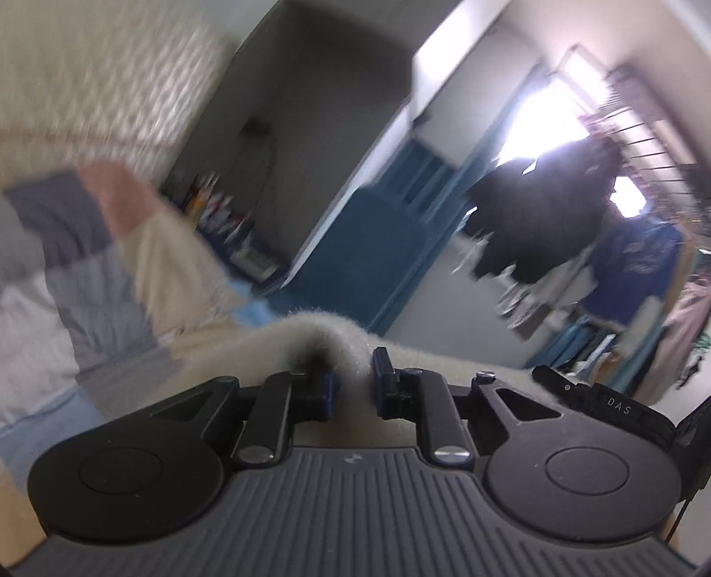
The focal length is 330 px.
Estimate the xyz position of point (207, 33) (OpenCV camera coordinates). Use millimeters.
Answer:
(-370, -616, 605)

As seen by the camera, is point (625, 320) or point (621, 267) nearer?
point (625, 320)

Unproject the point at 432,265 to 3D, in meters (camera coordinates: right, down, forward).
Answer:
(0.503, -0.096, 2.149)

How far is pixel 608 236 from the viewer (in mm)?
1347

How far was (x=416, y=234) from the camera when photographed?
4.089 ft

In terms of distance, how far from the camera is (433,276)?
2166 millimetres

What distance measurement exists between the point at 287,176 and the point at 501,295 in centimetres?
161.6

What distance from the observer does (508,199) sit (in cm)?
130.6

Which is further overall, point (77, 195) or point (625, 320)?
point (625, 320)

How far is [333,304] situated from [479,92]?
1549 mm

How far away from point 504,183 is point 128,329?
1.519 metres

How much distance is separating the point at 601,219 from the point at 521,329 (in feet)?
2.683

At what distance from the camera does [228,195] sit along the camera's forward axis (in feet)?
4.095

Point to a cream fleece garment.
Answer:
[311,329]

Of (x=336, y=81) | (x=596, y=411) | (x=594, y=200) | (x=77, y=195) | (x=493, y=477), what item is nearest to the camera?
(x=493, y=477)

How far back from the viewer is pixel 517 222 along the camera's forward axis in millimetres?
1173

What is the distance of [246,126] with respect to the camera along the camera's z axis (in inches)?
44.01

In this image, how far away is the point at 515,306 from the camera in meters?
1.842
